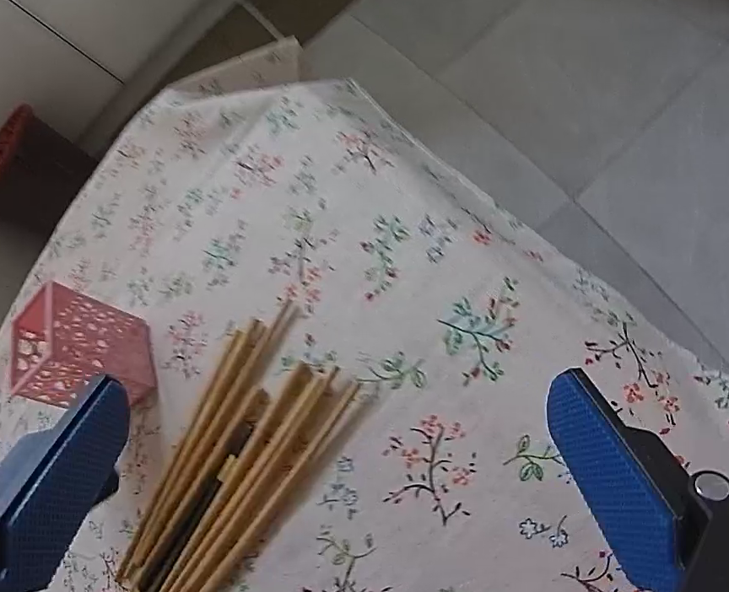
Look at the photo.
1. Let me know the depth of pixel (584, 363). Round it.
23 cm.
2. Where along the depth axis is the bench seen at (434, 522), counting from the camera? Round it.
24 cm or so.
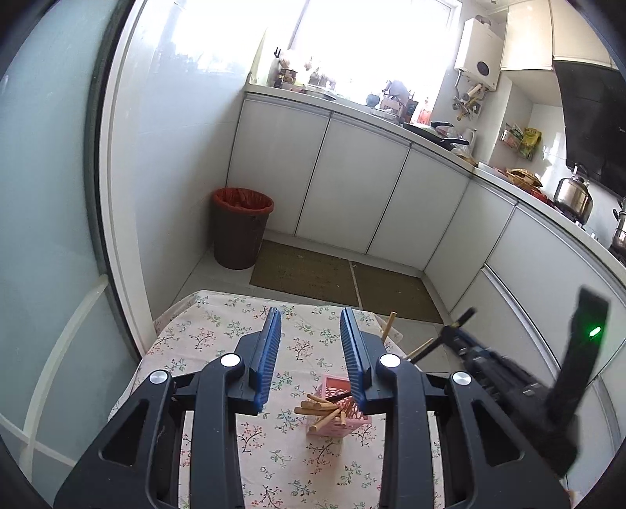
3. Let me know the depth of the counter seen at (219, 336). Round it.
44 cm.
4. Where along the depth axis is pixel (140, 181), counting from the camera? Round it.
41 cm or so.
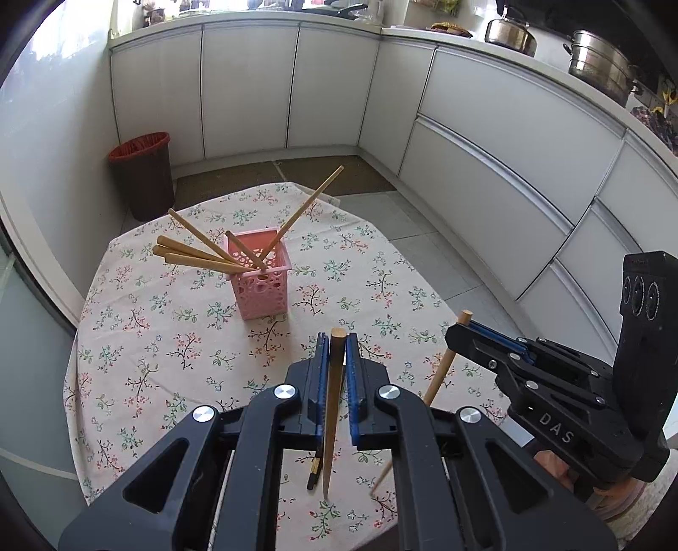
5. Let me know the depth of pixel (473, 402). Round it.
31 cm.
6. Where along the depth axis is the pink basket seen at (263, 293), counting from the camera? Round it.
32 cm or so.
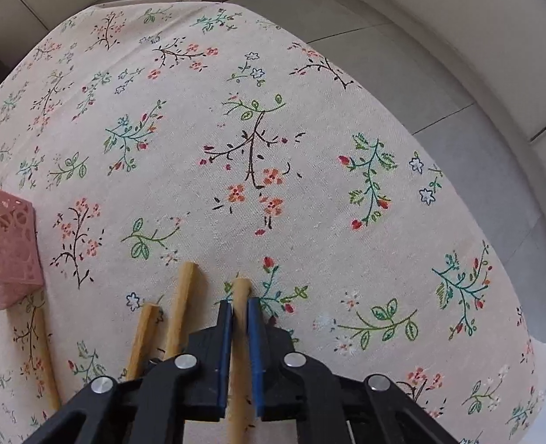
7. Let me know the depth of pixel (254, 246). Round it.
13 cm.
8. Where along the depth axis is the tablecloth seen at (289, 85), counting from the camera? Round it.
15 cm or so.
